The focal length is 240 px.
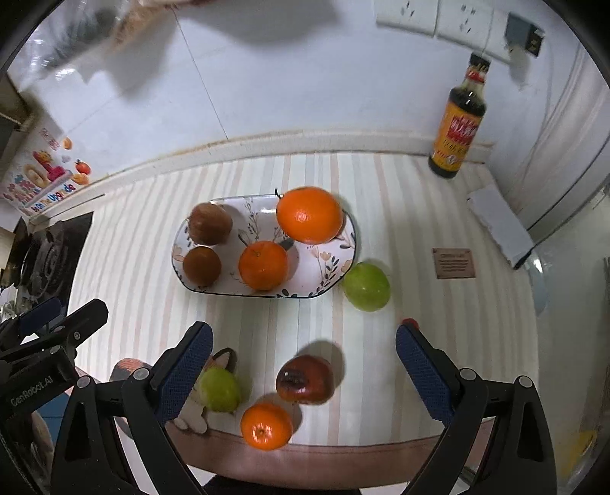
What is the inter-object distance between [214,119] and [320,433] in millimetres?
516

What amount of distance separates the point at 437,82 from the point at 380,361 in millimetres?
428

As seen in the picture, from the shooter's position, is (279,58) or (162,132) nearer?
(279,58)

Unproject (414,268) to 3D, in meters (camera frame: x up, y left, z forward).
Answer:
(-0.013, -0.159, 0.310)

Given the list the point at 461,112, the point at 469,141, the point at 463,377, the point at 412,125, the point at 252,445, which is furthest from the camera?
the point at 412,125

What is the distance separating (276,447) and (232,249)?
28.0 cm

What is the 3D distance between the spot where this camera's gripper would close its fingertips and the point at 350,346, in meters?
0.178

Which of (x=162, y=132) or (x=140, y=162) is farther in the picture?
(x=140, y=162)

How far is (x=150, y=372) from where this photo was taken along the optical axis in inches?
2.61

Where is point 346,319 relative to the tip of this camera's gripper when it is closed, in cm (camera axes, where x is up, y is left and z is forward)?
(-4.2, -5.5, 16.5)

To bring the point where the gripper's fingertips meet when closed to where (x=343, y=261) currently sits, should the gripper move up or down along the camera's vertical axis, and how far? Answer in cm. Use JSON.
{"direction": "up", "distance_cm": 3.3}

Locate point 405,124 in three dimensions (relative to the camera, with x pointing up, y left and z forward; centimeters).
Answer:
(24.2, -18.5, 34.6)

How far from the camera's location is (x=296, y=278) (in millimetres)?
314

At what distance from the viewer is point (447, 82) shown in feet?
0.798

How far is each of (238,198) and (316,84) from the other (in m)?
0.224

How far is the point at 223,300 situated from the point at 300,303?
0.366 feet

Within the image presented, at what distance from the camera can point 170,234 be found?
1.254 feet

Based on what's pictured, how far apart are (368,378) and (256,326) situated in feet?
0.533

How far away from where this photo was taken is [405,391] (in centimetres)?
24.7

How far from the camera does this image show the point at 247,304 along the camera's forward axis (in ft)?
1.040

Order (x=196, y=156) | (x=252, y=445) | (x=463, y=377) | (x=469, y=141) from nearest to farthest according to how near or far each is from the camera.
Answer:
(x=463, y=377)
(x=252, y=445)
(x=469, y=141)
(x=196, y=156)

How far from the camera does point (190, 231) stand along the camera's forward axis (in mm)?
308

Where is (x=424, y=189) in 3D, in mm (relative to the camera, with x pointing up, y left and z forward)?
(121, -210, 360)

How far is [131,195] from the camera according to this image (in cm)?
44.7

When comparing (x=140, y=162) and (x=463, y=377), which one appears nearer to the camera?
(x=463, y=377)

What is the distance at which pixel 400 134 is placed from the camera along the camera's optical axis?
364mm

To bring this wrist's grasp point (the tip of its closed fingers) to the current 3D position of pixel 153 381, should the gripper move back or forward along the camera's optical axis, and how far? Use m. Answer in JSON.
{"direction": "back", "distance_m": 0.067}
